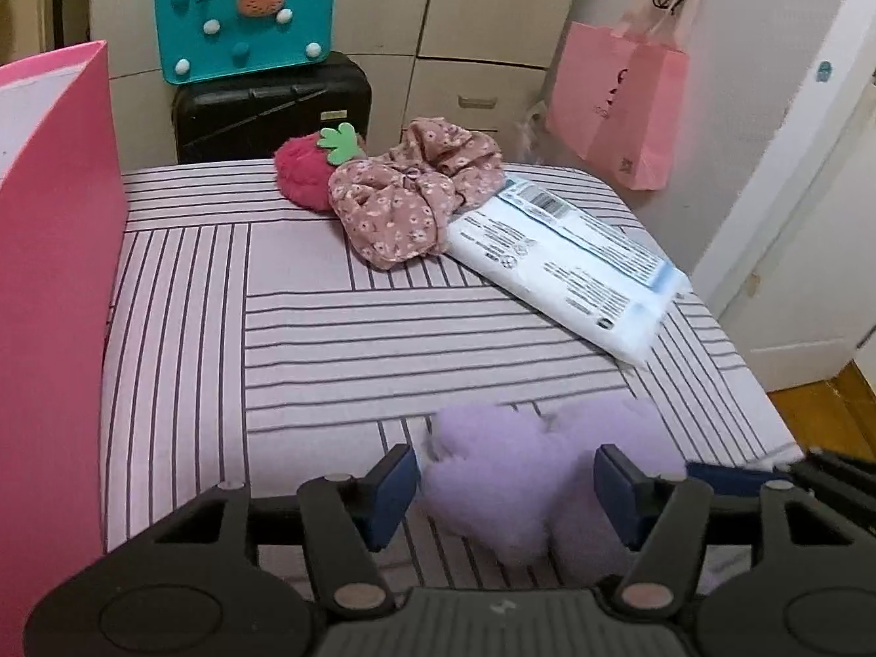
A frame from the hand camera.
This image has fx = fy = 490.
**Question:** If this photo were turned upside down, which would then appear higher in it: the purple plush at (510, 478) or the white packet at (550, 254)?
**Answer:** The purple plush

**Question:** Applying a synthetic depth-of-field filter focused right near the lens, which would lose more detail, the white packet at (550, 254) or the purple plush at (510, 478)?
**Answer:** The white packet

